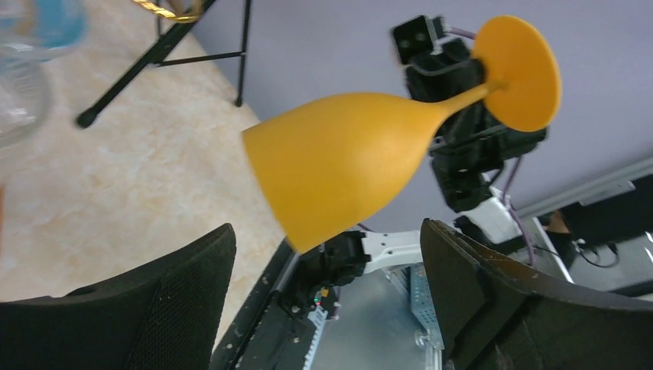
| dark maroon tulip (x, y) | no dark maroon tulip visible |
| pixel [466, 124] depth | 27 centimeters |
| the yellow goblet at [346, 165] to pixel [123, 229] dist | 40 centimeters |
